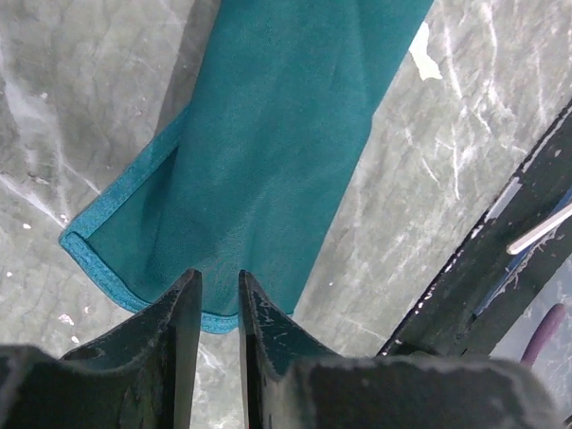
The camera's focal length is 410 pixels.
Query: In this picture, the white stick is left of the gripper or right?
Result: Right, I think.
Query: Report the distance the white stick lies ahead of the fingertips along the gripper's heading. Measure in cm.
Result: I'd say 10.0 cm.
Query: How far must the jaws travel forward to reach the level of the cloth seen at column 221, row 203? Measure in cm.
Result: Approx. 2.8 cm.
